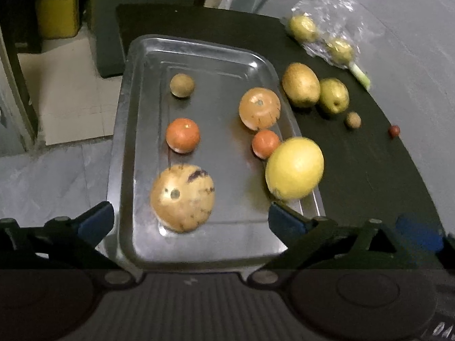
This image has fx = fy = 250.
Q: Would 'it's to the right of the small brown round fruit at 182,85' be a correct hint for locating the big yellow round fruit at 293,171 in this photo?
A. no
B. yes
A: B
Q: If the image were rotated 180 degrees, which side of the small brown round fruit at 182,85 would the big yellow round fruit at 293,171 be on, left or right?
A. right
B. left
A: B
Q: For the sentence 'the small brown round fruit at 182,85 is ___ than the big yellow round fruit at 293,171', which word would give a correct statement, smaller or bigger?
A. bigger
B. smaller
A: B
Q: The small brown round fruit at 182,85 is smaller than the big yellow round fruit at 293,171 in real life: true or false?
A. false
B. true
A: B
